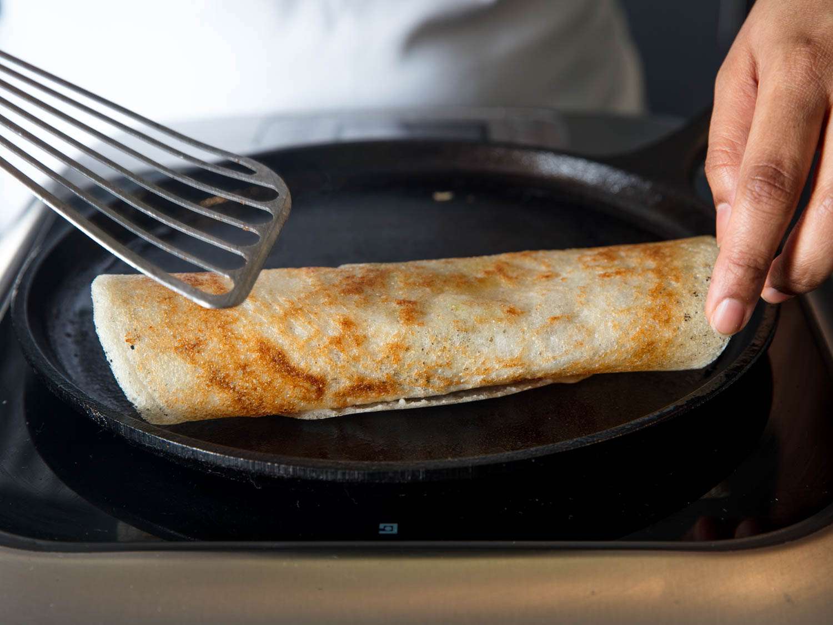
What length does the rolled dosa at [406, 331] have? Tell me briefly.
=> My estimate is 7.7 inches.
